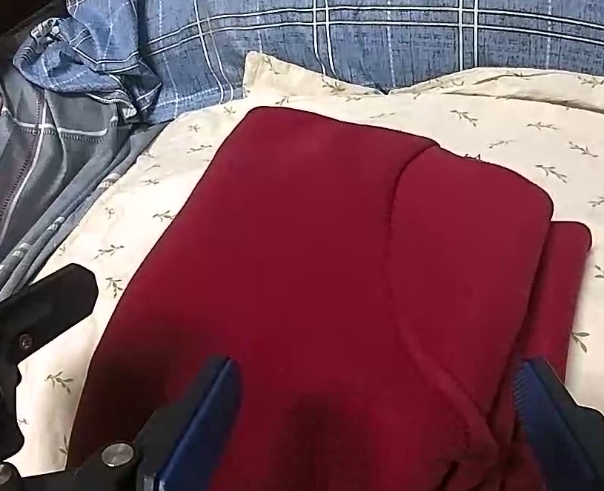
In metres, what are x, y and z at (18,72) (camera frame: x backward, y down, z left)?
(-0.502, -0.227, 0.396)

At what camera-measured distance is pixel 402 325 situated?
0.157 m

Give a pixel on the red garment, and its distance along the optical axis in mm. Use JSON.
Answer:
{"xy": [334, 295], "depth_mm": 174}

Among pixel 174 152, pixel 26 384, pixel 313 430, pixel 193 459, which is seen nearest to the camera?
pixel 193 459

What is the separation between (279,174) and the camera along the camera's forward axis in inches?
9.18

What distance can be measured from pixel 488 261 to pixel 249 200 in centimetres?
11.8

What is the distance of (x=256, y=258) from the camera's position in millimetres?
199

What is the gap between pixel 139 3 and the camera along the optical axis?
0.507 m

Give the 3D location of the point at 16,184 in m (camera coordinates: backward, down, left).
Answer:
(-0.432, -0.065, 0.320)

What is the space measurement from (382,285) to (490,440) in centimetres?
7.2

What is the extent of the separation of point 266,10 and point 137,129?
0.228 meters

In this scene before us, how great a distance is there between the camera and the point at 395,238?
0.605ft

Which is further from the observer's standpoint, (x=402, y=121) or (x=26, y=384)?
(x=402, y=121)

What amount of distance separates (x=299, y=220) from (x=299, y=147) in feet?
0.186

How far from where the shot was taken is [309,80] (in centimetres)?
44.1

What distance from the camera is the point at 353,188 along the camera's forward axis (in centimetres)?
21.1

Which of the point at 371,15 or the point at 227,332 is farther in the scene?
the point at 371,15

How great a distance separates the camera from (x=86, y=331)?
26.5cm
